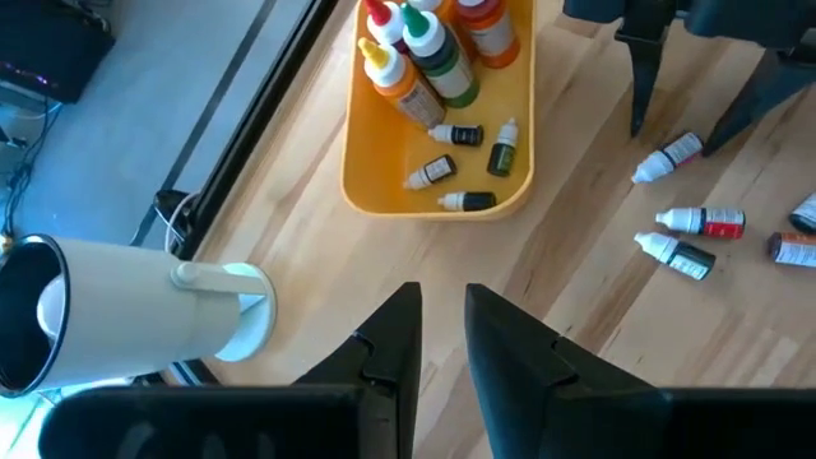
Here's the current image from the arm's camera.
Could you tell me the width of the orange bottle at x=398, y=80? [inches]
1.2 in.

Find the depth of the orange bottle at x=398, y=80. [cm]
30.7 cm.

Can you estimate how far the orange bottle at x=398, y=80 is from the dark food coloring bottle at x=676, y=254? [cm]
23.0 cm.

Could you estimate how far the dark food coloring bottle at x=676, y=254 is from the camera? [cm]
27.7 cm.

